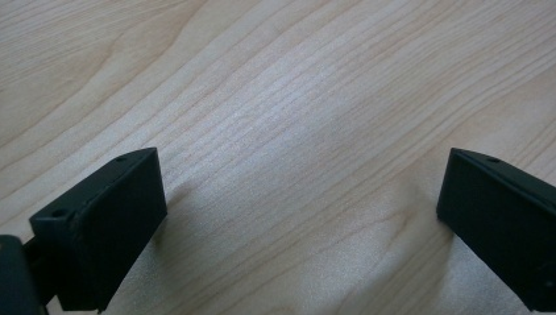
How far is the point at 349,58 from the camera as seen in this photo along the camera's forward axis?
4.83 inches

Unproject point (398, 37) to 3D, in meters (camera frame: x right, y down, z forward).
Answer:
(0.054, -0.054, 0.128)

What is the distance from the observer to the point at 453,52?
0.125 m

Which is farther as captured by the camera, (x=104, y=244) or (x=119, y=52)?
(x=119, y=52)

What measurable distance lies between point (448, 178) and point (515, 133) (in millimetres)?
52

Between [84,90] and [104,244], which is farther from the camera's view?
[84,90]

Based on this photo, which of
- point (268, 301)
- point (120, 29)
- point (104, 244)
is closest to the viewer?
point (104, 244)

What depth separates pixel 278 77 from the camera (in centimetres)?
11.9

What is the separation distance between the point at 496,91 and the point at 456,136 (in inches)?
1.19

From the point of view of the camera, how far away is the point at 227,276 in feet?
0.287

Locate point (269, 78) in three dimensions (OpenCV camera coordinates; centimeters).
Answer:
(-0.4, -3.3, 11.8)

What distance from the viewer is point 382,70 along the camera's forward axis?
12.0 centimetres

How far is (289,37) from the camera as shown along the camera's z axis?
5.02 inches

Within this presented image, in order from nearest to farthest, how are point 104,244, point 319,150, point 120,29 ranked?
point 104,244
point 319,150
point 120,29

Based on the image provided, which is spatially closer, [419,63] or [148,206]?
[148,206]

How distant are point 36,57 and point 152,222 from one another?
10.3 cm

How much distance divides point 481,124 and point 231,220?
101 millimetres

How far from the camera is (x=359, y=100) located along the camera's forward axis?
11.4 centimetres

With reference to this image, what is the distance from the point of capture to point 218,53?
124mm

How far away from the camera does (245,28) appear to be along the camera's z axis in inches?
5.12

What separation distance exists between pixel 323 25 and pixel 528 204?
4.13 inches

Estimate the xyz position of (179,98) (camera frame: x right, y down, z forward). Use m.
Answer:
(-0.039, -0.024, 0.114)

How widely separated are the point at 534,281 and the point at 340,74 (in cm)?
8.9
